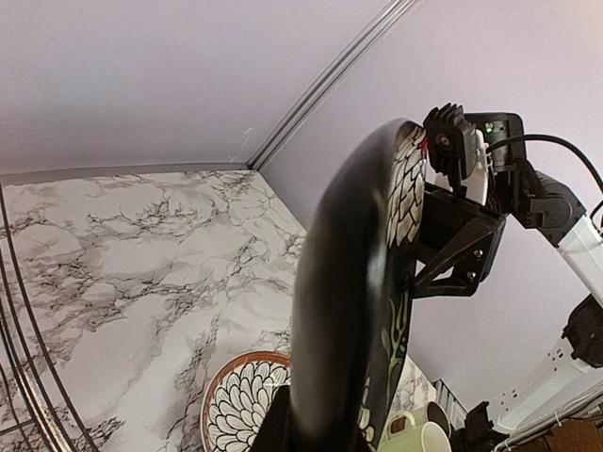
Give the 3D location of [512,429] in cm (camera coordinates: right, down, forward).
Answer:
(34.5, 33.2, 38.9)

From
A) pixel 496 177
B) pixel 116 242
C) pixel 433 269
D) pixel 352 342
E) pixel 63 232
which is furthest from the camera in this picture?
pixel 116 242

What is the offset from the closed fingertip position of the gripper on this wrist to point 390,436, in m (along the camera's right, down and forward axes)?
(0.139, 0.290, 0.356)

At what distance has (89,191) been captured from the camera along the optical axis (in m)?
0.38

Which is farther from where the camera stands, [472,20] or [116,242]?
[472,20]

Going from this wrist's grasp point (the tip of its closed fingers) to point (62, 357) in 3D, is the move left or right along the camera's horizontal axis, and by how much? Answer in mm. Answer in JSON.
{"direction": "left", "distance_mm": 240}

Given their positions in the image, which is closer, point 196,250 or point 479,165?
point 479,165

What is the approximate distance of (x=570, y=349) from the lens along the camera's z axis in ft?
1.10

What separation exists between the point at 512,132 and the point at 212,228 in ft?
1.50

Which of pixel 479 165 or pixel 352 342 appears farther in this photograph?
pixel 479 165

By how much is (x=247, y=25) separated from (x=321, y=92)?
0.30 m

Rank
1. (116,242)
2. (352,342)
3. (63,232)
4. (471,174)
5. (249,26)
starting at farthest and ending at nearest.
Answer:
(249,26), (116,242), (63,232), (471,174), (352,342)

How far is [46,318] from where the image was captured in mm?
241

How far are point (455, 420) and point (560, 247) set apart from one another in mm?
553

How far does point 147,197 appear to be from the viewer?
45.7 cm

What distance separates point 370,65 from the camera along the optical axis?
646mm

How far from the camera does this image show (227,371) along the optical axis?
12.79 inches

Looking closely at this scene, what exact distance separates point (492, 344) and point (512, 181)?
505mm

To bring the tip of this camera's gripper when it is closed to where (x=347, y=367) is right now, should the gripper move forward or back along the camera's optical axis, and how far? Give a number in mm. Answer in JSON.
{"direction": "back", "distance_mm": 35}

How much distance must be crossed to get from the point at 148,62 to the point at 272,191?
443mm

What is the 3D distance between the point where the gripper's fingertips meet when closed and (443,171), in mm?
201

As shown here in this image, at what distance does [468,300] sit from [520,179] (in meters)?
0.44

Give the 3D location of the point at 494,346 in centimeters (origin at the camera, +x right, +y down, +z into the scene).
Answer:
(43.1, 26.0, 61.6)

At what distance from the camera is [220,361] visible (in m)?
0.36

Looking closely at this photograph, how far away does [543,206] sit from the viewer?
25.7 cm

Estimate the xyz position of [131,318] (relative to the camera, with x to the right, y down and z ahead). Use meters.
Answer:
(-0.201, 0.098, 0.318)

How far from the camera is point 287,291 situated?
1.801ft
